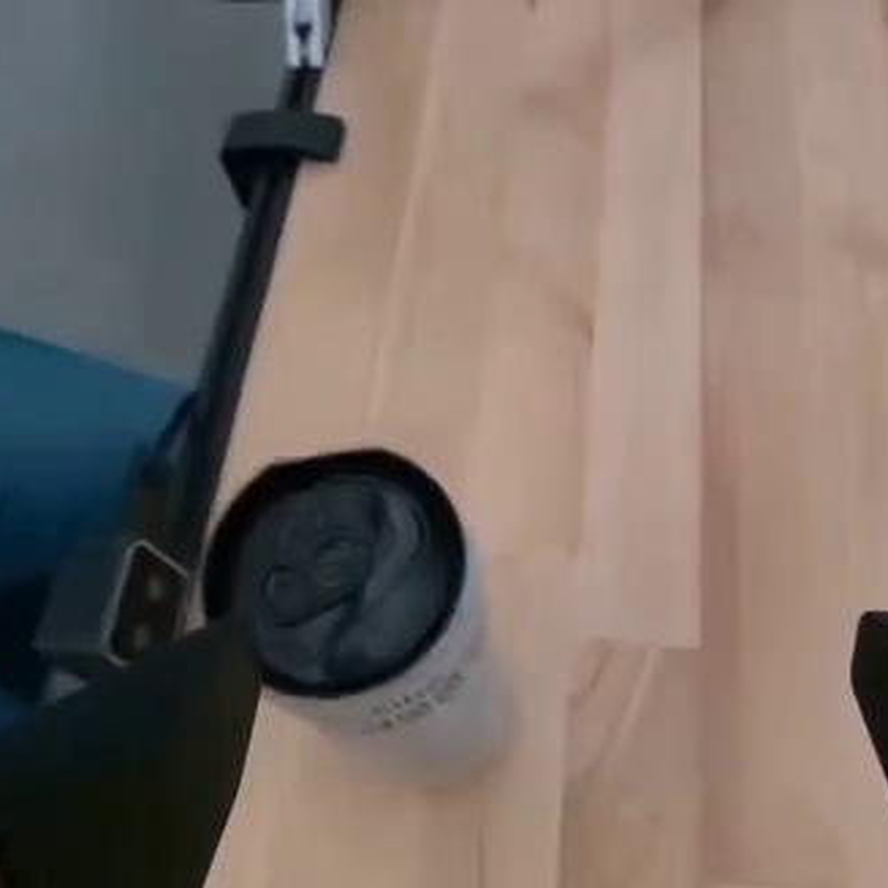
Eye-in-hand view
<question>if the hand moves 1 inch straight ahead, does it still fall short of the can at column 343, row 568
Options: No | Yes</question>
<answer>Yes</answer>
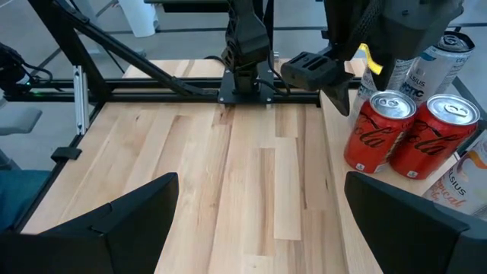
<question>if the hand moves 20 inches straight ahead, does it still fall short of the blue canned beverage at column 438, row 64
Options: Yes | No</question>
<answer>No</answer>
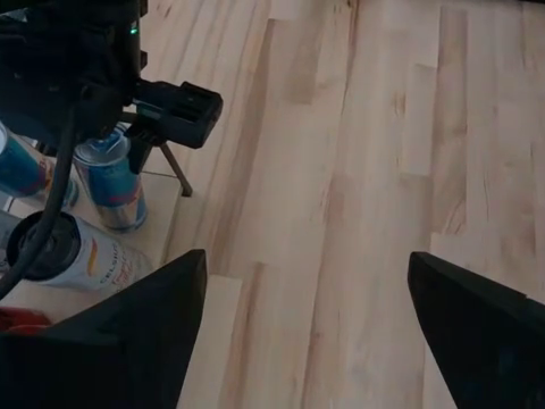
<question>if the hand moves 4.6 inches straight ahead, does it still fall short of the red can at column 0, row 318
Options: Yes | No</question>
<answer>Yes</answer>
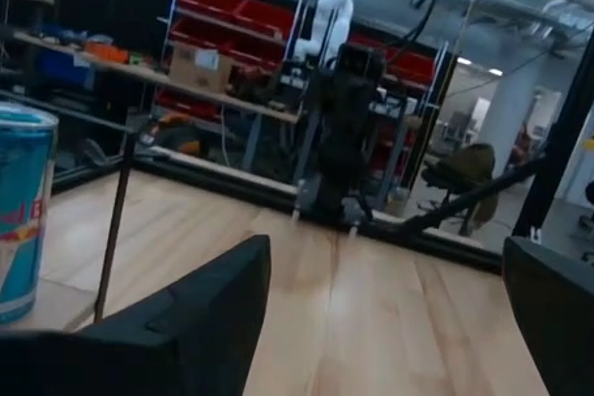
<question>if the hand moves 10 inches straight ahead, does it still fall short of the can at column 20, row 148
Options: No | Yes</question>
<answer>No</answer>
